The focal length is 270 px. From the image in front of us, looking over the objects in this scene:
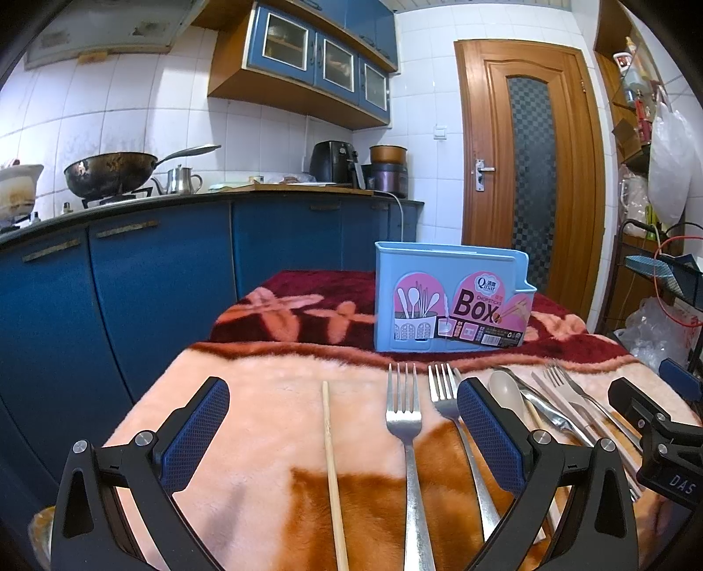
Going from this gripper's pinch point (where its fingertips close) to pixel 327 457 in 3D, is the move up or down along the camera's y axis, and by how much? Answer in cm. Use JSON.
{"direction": "down", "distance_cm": 6.3}

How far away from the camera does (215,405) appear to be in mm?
93

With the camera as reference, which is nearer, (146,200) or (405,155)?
(146,200)

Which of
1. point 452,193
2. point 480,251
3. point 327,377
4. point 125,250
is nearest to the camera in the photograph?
point 327,377

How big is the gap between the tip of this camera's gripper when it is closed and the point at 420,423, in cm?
8.8

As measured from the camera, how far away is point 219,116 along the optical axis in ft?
3.06

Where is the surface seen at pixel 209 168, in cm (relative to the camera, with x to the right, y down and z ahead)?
(-60.1, -58.4, 99.0)

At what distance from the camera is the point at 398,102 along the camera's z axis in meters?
1.42

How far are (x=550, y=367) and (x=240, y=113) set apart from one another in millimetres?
1451

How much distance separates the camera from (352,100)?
1158 mm

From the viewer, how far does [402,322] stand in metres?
0.27

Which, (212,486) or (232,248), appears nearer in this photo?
(212,486)

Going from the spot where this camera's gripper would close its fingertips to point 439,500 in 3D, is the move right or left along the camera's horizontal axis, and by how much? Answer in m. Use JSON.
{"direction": "right", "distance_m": 0.052}

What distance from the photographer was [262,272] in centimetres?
77.3

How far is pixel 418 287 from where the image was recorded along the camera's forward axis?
25.5 centimetres

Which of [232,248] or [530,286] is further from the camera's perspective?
[232,248]

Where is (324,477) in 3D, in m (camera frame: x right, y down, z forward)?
(-0.012, 0.104, 0.135)

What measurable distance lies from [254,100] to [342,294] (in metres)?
1.22

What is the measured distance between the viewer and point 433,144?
1398mm

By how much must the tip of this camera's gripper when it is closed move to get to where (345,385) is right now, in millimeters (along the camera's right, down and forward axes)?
(0, 36, 89)

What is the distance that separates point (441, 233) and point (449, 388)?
4.966ft

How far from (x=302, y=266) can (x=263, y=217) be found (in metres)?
0.23

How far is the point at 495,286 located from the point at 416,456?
188mm

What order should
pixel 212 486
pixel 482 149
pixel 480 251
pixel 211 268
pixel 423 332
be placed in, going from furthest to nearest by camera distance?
1. pixel 482 149
2. pixel 211 268
3. pixel 480 251
4. pixel 423 332
5. pixel 212 486

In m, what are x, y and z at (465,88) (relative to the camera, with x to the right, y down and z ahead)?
(0.694, -1.229, 1.102)

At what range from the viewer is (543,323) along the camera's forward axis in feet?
1.09

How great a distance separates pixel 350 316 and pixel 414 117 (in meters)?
1.63
